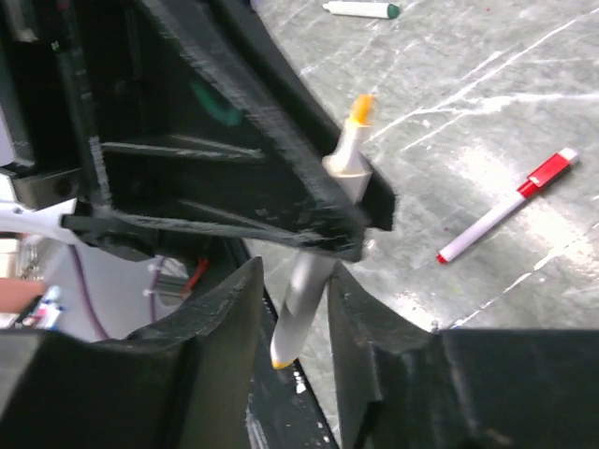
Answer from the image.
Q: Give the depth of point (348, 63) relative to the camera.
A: Approx. 39.1 cm
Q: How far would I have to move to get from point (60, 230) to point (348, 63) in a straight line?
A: Approx. 32.3 cm
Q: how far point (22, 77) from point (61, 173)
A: Approx. 2.7 cm
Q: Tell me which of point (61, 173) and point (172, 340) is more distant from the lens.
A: Point (61, 173)
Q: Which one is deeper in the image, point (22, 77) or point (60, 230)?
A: Point (60, 230)
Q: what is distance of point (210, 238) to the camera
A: Approx. 42.8 cm
